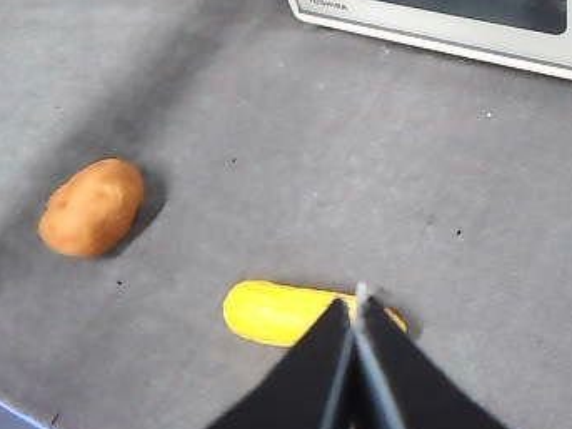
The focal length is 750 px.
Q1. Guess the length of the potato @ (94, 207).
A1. around 93 millimeters

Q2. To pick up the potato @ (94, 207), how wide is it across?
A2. around 63 millimeters

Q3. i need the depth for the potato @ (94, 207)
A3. around 603 millimeters

